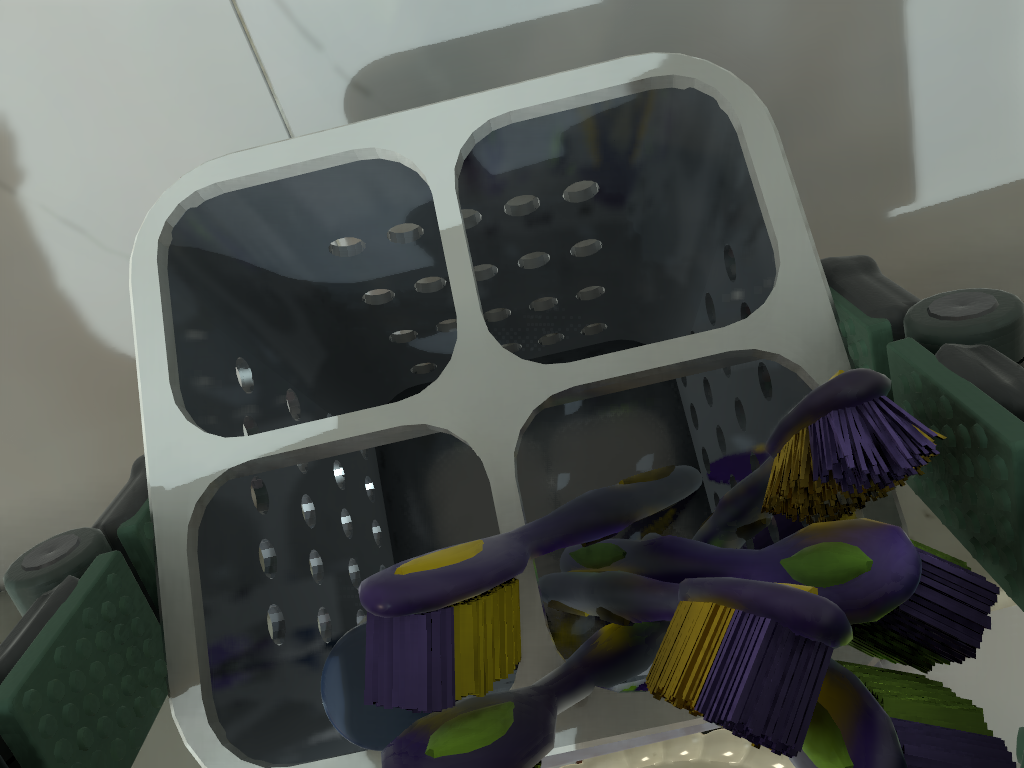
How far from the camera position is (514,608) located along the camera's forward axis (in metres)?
0.114

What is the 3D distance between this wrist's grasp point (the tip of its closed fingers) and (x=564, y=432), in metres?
0.112

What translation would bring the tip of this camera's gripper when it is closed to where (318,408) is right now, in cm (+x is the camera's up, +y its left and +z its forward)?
(0.2, 5.0, 7.0)

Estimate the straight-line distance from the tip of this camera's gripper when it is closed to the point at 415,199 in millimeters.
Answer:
54

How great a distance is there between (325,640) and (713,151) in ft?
0.442

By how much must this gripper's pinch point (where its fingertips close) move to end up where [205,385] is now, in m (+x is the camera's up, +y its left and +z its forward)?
(0.008, 0.058, 0.006)

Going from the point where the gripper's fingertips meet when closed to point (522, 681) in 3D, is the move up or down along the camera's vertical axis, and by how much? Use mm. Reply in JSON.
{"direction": "down", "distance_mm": 36}

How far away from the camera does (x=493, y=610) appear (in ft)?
0.352

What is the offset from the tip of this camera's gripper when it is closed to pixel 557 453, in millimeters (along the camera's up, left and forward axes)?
(-12, -15, 109)

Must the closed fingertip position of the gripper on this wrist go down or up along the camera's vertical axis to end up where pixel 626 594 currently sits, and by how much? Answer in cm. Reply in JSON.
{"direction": "down", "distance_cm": 2.5}

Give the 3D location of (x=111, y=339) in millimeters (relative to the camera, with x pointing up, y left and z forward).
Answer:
(15, 137, 316)

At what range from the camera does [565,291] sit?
246 millimetres

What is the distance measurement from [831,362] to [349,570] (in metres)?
0.143

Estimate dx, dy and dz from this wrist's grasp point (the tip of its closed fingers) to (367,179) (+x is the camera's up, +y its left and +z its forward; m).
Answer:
(0.048, 0.027, 0.009)

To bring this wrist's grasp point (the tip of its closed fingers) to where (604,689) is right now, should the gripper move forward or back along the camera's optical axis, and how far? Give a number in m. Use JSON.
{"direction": "back", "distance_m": 0.032}

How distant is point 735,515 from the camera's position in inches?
6.65

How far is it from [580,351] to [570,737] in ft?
0.536

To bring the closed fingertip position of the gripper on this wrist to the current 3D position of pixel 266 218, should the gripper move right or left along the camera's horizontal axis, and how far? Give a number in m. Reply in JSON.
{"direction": "left", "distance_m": 0.048}

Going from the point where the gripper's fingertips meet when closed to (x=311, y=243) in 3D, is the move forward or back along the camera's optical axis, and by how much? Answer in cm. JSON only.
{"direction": "forward", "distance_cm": 2.8}

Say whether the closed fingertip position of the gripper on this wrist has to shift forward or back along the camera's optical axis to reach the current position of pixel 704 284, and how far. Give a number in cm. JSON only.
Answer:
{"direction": "forward", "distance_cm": 4.8}
